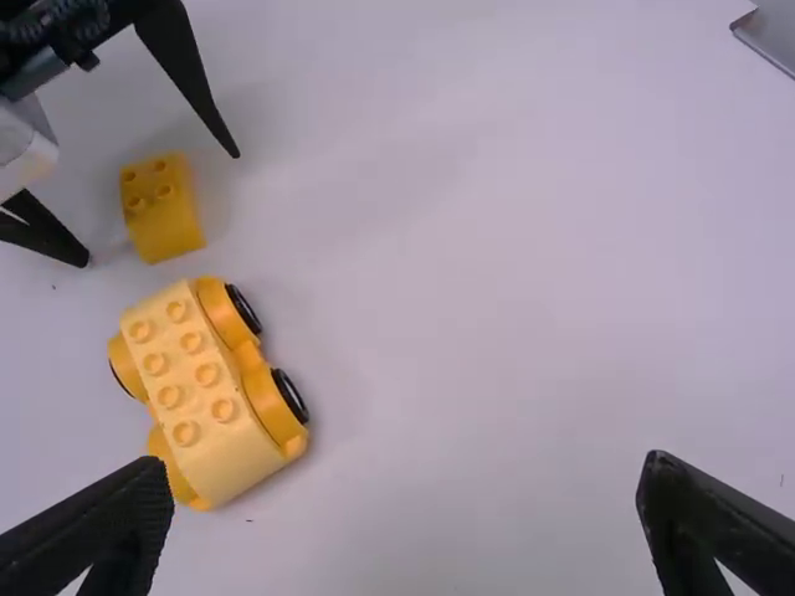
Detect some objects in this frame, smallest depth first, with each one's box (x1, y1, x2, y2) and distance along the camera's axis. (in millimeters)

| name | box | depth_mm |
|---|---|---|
| yellow toy block | [108, 278, 308, 510] | 179 |
| yellow toy block | [119, 154, 206, 264] | 243 |

